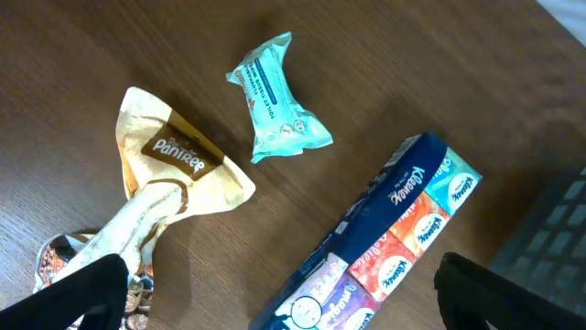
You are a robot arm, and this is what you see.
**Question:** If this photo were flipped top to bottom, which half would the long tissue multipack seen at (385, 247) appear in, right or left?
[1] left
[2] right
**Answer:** 2

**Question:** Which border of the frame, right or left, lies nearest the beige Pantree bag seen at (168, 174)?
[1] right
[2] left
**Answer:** 2

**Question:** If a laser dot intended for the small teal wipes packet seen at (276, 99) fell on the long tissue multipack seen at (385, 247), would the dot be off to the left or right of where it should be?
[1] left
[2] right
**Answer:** 2

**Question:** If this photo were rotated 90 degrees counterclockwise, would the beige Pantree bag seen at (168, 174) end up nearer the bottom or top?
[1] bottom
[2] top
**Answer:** 1

